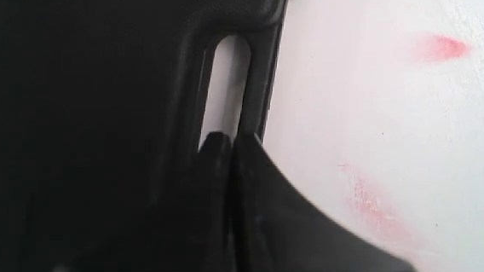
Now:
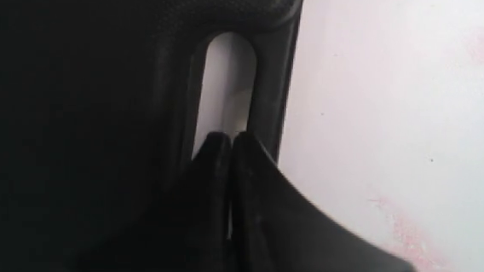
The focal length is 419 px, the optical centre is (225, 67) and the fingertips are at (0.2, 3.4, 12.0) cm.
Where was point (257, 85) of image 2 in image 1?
[250, 75]
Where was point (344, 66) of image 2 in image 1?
[317, 63]
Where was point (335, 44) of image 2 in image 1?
[311, 48]
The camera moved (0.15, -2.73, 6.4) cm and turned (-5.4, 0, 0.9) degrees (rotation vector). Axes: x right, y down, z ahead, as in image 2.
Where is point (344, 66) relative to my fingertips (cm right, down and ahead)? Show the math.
Match in image 1: (317, 63)
Lens distortion: small
Without the rotation = (317, 63) rotated by (5.4, 0, -0.9) degrees = (317, 22)
Parallax in y = 22 − 66 = -44 px
Pixels from centre = 22 − 67 = -45 px
Depth = (focal length × move down − pixels from centre × move ahead) ÷ parallax = (419 × (-2.73) − (-45) × 6.4) ÷ (-44) = (-1143.87 − (-288)) ÷ (-44) = -855.87 ÷ (-44) = 19.5 cm
Right of the camera = (x − centre x) × depth ÷ focal length = (344 − 225) × 19.5 ÷ 419 = 5.5 cm
Down from the camera = (y − centre y) × depth ÷ focal length = (66 − 67) × 19.5 ÷ 419 = 0.0 cm
From the fingertips = (right, down, depth) − fingertips = (5.5, 0.0, 19.5) − (0.2, 3.4, 12.0) = (5.3, -3.4, 7.5) cm
Would closing now pinch that exact spot? no
